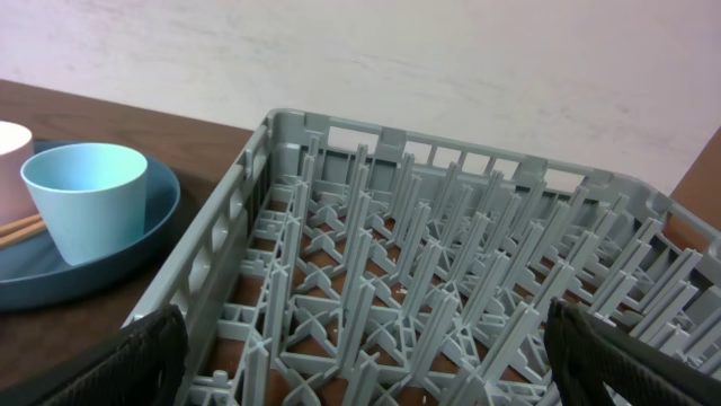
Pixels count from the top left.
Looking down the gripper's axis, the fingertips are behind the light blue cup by 7.8 inches.
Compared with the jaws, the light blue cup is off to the left.
